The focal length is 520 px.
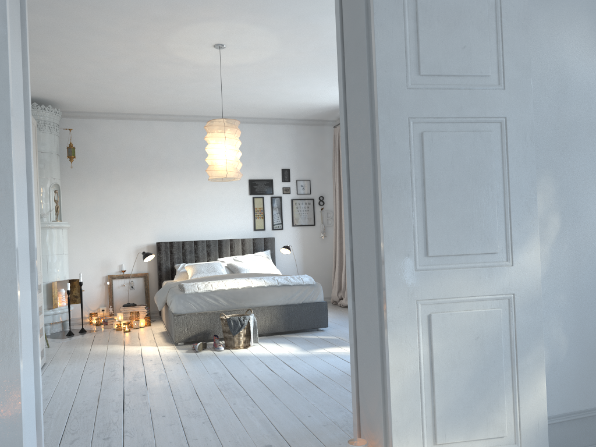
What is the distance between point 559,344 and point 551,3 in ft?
5.15

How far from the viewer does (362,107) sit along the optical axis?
2141mm

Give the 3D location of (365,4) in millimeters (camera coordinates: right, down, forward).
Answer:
(272, -922, 2086)

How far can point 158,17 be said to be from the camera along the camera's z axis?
13.4 ft

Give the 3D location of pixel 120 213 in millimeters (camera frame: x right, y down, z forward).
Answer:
(-2424, -269, 7059)

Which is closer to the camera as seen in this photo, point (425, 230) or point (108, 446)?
point (425, 230)

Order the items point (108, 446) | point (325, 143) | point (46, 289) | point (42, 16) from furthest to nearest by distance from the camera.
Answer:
point (325, 143) > point (46, 289) > point (42, 16) > point (108, 446)

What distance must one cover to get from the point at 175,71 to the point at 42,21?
152cm

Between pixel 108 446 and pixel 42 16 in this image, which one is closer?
pixel 108 446

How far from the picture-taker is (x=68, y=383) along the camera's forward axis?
3.90m

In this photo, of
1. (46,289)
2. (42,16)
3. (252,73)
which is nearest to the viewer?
(42,16)

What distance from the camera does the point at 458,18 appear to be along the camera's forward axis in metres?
2.07

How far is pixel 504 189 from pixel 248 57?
360 centimetres

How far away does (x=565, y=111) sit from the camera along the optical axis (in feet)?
7.86

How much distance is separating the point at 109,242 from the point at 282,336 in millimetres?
3020

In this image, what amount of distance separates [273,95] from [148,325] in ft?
10.7

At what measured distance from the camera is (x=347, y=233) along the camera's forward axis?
234 centimetres

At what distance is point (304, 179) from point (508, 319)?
19.6 ft

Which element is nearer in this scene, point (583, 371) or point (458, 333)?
point (458, 333)

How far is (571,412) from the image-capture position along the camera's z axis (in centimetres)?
237

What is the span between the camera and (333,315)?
6.72 meters

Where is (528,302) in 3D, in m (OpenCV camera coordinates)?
(0.94, 0.28, 2.10)

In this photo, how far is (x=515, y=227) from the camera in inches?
82.5
